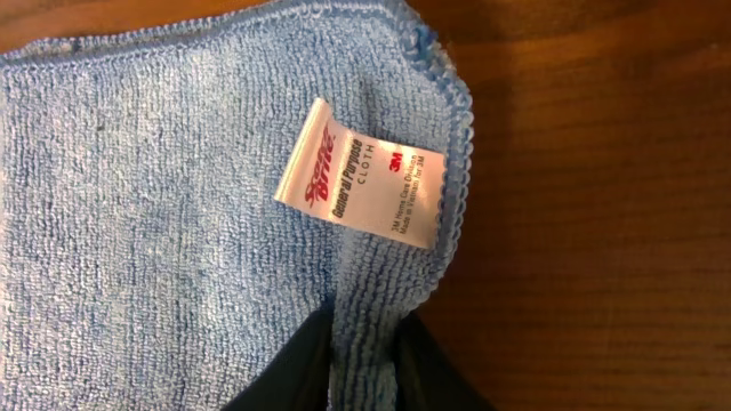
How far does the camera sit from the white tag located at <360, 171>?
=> About 0.089 meters.
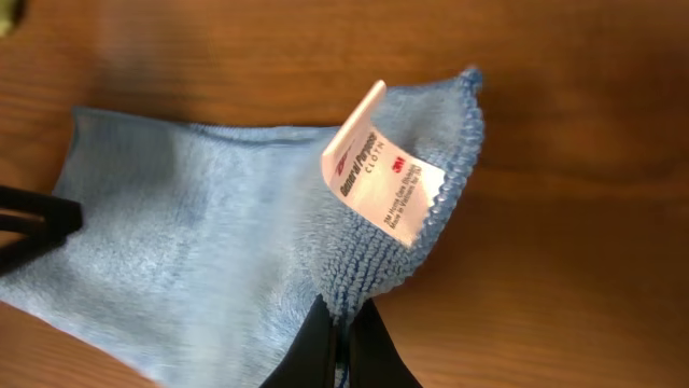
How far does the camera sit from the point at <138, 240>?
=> About 0.219 meters.
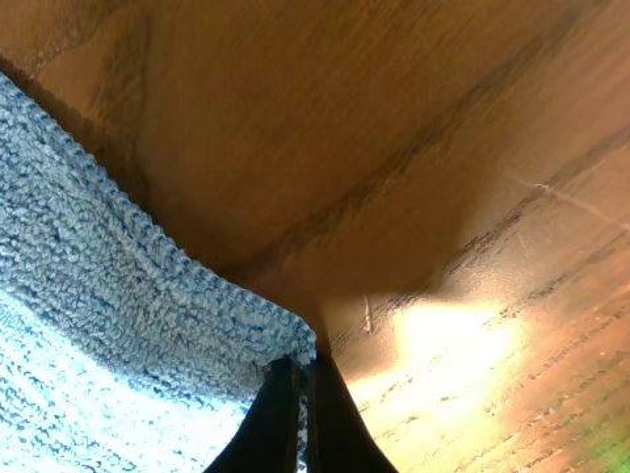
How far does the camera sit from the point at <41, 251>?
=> About 0.085 meters.
